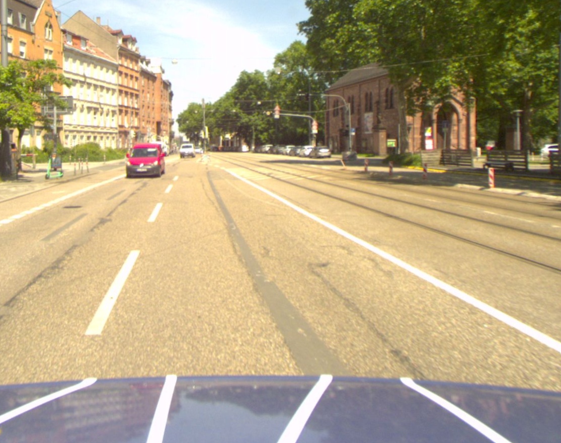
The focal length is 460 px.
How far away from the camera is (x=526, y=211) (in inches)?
501

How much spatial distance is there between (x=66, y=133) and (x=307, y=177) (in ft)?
142

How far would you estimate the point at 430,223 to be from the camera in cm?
1066

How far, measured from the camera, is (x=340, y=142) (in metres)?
66.7

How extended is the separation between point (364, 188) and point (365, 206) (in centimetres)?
497

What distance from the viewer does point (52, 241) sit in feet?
25.2

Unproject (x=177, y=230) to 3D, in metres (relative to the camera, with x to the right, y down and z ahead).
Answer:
(-2.07, 0.18, 8.94)

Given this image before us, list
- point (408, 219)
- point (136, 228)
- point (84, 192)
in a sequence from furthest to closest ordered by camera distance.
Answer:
point (84, 192)
point (408, 219)
point (136, 228)

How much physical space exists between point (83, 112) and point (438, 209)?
186ft

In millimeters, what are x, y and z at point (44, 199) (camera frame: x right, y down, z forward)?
(-7891, -623, 14017)

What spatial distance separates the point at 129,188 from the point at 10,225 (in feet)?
26.6

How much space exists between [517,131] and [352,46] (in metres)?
32.1

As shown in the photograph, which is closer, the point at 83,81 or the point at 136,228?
the point at 136,228

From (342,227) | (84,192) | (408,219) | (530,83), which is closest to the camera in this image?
(342,227)

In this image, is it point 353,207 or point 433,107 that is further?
point 433,107

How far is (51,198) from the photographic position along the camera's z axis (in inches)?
562

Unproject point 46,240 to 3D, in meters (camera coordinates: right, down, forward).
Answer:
(-4.28, 0.40, 7.79)

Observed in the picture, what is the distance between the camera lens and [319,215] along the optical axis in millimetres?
11260

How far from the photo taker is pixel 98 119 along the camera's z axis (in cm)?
6201

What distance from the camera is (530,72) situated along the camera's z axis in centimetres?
5340

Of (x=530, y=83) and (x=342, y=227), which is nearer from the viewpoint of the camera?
(x=342, y=227)

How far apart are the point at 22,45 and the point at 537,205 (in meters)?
50.1

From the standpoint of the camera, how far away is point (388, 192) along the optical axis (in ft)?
55.0
